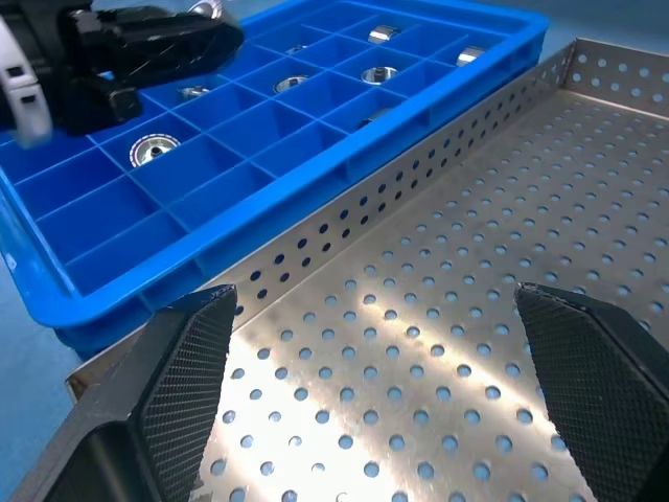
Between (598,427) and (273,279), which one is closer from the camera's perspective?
(598,427)

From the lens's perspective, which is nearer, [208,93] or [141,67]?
[141,67]

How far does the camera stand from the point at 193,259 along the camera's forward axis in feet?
0.632

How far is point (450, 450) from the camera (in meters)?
0.180

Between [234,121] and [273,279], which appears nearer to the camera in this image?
[273,279]

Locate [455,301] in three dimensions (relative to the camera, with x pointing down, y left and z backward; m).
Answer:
(0.029, -0.071, -0.231)

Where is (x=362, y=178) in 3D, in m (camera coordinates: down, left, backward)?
(-0.043, -0.021, -0.252)

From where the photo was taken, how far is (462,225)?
27.0 centimetres

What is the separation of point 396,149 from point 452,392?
156mm

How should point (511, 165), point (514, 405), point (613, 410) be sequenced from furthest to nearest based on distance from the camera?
point (511, 165) → point (514, 405) → point (613, 410)

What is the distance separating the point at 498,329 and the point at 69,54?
0.798 feet

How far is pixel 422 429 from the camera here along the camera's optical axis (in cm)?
18.7

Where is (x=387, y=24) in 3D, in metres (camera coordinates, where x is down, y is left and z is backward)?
(-0.241, -0.063, -0.442)

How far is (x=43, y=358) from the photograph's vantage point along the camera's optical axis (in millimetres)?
227

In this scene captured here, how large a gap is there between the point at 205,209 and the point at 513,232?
0.194 metres

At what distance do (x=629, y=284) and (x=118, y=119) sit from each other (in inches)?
11.00

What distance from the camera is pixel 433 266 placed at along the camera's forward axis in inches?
9.83

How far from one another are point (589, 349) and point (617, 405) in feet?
0.034

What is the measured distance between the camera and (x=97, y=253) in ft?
0.726

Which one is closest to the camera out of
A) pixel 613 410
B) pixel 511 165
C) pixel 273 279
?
pixel 613 410

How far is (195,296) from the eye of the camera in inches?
3.55

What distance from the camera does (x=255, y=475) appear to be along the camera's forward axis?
0.181 meters
